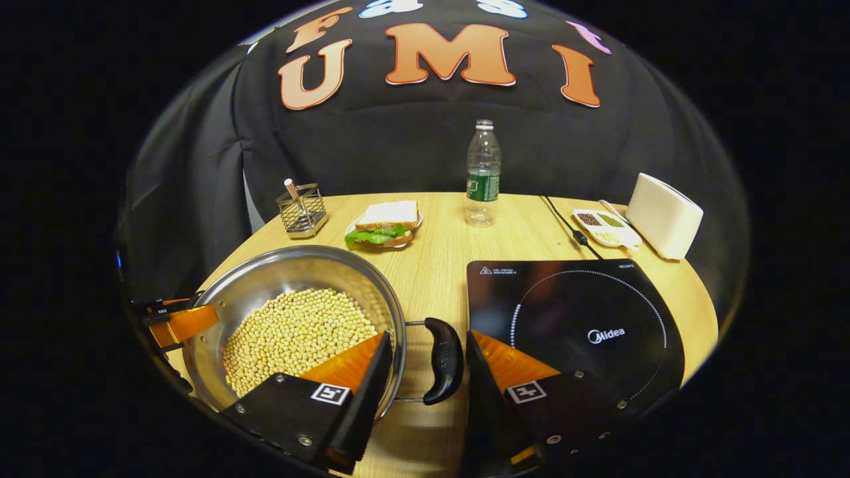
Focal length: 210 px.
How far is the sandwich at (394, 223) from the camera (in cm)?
40.6
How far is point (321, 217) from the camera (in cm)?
46.5
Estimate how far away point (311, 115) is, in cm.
48.2
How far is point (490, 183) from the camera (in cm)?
35.9
